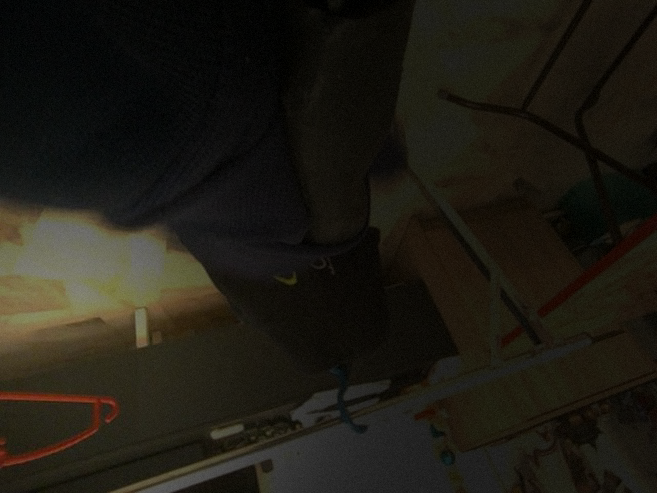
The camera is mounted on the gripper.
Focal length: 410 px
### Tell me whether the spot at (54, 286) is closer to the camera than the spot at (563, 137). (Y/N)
N

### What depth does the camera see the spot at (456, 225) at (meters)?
Around 0.69 m

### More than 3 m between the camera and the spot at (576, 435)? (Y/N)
N

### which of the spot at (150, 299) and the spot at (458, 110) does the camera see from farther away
The spot at (150, 299)

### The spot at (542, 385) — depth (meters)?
Around 1.29 m

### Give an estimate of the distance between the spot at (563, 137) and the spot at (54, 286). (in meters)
Around 1.59 m

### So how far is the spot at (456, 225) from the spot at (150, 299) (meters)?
Around 1.28 m

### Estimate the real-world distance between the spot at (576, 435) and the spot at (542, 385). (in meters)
Around 0.24 m

